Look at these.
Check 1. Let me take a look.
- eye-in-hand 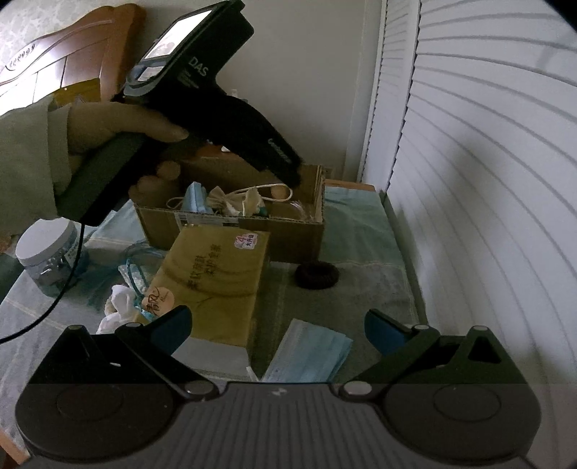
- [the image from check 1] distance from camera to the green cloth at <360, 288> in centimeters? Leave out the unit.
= 28.1
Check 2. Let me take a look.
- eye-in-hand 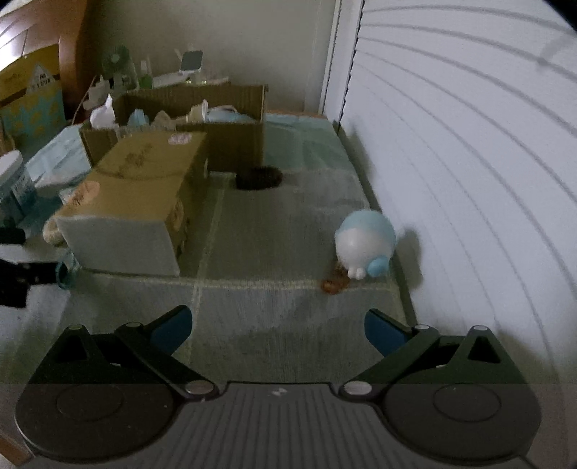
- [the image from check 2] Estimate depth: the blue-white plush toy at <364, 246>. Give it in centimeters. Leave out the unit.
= 18.1
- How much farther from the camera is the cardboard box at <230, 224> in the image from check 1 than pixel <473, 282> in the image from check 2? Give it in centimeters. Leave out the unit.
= 15.1
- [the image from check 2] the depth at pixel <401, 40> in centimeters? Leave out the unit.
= 20.3
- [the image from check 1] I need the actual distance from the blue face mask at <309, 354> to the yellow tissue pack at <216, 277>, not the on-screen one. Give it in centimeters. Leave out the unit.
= 9.9
